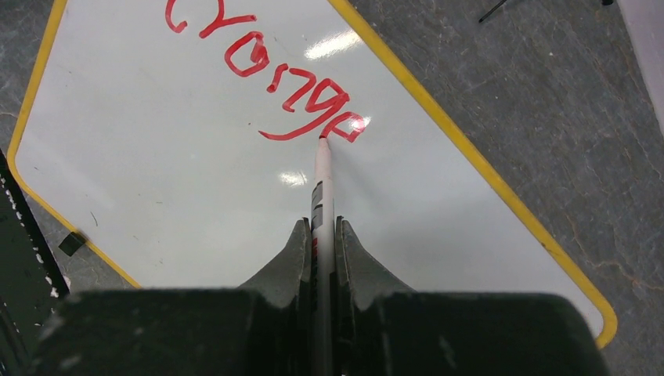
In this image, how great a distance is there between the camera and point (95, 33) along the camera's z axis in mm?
190

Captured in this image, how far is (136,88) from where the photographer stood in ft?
0.65

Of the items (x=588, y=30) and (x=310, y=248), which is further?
(x=588, y=30)

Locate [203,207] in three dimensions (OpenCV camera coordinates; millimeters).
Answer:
(-85, 12, 227)

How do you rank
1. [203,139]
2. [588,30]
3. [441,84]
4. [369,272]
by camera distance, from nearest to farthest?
[369,272] < [203,139] < [441,84] < [588,30]

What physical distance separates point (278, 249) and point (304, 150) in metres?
0.07

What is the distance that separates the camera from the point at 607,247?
42.5 centimetres

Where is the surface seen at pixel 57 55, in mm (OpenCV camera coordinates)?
(-166, -82, 204)

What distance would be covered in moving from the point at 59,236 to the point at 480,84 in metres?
0.46

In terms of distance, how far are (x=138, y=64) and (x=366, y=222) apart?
158mm

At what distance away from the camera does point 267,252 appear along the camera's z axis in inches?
8.96

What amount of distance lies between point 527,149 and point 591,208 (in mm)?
119

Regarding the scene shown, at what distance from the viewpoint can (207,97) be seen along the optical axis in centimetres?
18.9

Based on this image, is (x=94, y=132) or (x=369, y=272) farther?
(x=94, y=132)

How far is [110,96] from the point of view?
8.18 inches

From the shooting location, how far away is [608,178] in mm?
426

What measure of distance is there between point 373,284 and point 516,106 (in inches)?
15.91

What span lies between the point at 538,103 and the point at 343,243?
40.6cm

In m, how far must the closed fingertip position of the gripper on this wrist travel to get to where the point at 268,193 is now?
0.07

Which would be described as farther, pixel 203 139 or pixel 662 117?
pixel 662 117

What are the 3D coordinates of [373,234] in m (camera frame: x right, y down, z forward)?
(0.025, 0.026, 0.198)

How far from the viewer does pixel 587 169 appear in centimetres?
42.0

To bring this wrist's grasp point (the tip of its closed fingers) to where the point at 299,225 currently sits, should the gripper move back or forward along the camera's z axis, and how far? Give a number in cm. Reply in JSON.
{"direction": "back", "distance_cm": 2.1}

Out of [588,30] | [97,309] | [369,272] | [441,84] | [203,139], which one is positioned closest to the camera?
[97,309]

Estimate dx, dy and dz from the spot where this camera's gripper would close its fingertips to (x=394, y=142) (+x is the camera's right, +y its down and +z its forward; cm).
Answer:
(3.4, -4.0, 2.1)

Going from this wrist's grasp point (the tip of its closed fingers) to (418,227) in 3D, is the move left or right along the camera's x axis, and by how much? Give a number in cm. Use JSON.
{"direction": "right", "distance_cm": 5.0}

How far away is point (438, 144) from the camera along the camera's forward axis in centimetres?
16.5
